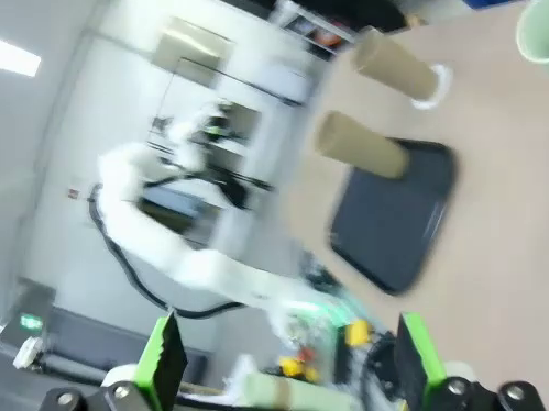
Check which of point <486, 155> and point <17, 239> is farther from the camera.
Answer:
point <17, 239>
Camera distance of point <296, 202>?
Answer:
roughly 46.2 inches
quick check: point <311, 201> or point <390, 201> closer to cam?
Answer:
point <390, 201>
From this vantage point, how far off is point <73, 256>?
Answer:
roughly 156.5 inches
